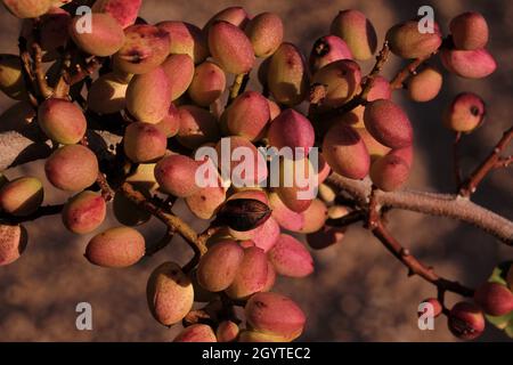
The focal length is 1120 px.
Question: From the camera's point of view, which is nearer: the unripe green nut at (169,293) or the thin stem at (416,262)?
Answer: unripe green nut

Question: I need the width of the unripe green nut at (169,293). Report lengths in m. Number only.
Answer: 0.015

